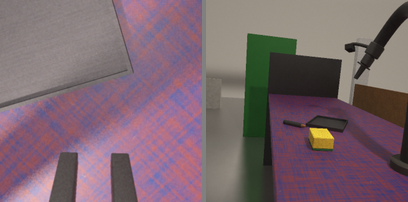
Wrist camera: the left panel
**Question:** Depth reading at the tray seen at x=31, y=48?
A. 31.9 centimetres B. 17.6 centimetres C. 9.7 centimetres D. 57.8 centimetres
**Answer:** A

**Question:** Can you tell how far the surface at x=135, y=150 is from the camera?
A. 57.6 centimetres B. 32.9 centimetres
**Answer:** B

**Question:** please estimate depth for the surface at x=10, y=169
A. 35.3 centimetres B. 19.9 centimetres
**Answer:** A

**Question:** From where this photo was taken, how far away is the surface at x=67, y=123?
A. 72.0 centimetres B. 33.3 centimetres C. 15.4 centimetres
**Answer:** B

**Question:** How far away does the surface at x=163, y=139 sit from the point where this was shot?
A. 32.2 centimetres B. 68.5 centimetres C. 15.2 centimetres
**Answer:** A

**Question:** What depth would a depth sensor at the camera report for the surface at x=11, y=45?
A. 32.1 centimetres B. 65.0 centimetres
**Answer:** A

